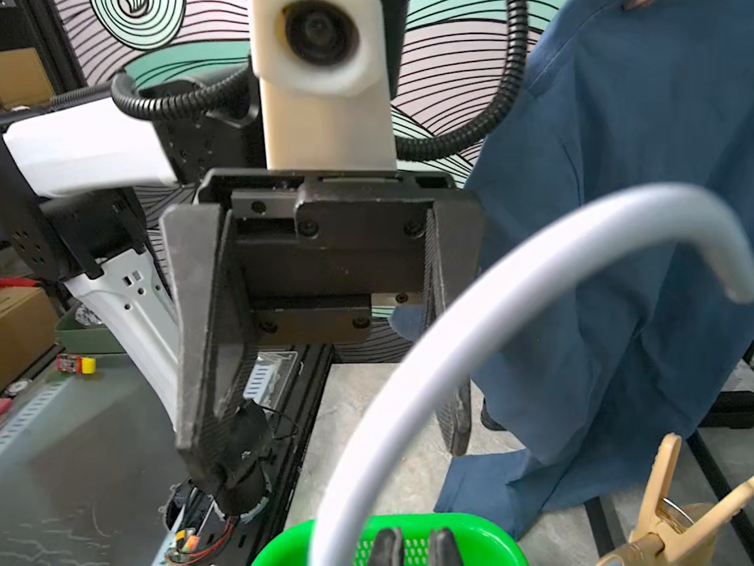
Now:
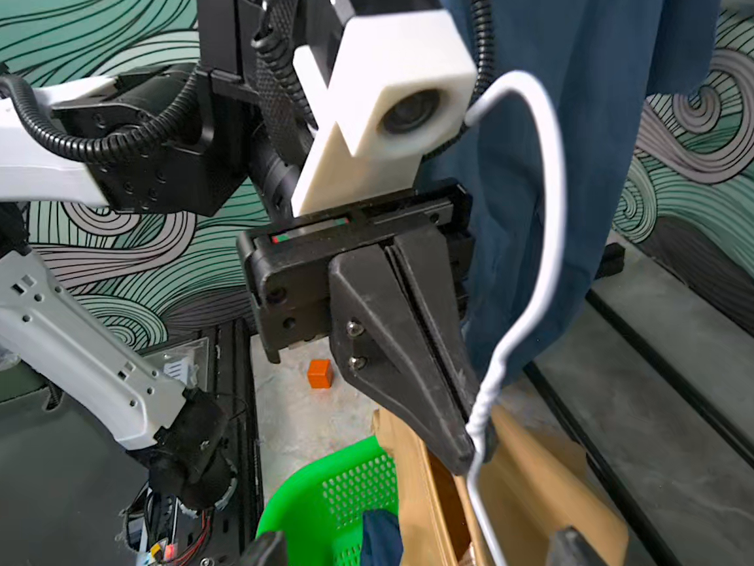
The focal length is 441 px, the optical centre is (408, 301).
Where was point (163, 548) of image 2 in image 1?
[187, 537]
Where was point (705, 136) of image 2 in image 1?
out of view
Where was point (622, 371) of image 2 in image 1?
[715, 555]
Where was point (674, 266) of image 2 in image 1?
out of view
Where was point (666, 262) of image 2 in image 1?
out of view
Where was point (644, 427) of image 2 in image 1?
out of view
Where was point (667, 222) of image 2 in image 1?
out of view
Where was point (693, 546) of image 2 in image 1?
out of view
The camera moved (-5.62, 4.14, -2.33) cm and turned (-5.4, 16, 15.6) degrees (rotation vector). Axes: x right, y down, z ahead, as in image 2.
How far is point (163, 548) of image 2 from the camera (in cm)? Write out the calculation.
Match in image 1: (187, 537)
Lens distortion: small, but non-square pixels can throw off triangulation
Depth ≈ 50.5 cm
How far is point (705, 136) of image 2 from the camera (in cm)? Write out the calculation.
Match in image 1: out of view, so can't triangulate
Depth ≈ 66.2 cm
